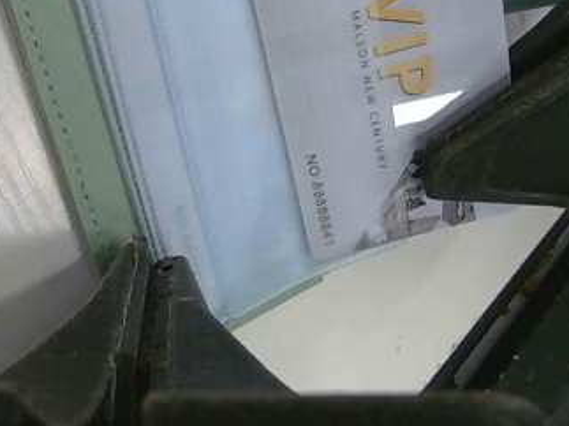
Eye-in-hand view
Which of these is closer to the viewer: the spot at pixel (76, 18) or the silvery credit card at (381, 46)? The spot at pixel (76, 18) is closer to the camera.
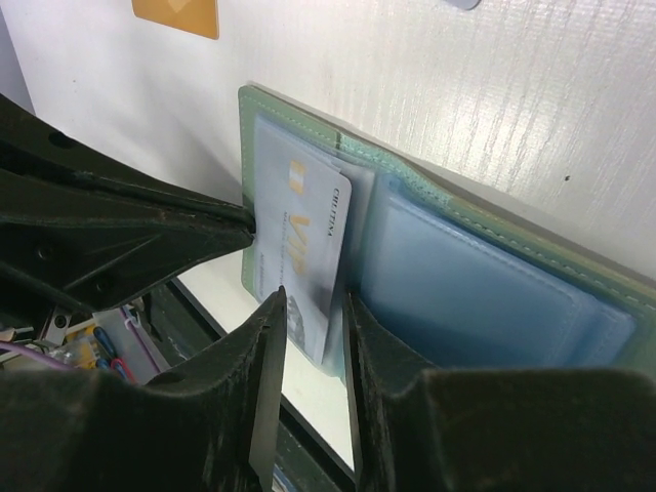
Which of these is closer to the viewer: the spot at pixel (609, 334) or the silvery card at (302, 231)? The spot at pixel (609, 334) is closer to the camera.
